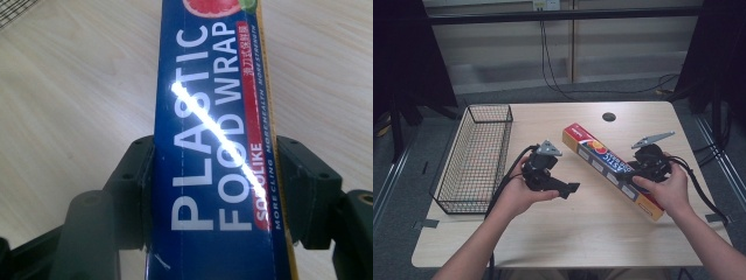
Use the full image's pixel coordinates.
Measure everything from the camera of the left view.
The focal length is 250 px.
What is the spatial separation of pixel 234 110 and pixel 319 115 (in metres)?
0.166

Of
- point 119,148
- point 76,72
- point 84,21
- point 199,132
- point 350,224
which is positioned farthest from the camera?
point 84,21

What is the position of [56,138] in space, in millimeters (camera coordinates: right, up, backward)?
(-123, 2, -241)

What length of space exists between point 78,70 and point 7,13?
6.07 inches

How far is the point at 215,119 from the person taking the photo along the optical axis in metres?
0.081

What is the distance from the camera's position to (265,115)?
79 millimetres

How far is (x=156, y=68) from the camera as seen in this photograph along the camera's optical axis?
0.258 m

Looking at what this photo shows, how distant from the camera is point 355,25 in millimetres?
246

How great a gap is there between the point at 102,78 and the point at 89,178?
4.17 inches

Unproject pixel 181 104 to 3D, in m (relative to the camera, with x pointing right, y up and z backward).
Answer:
(-0.002, 0.012, -0.086)

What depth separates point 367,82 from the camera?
220mm

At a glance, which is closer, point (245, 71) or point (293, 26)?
point (245, 71)

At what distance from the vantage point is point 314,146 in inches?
8.05

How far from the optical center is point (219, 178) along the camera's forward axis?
73mm

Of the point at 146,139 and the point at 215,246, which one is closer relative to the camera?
the point at 215,246

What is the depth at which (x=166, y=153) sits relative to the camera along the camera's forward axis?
0.260 feet
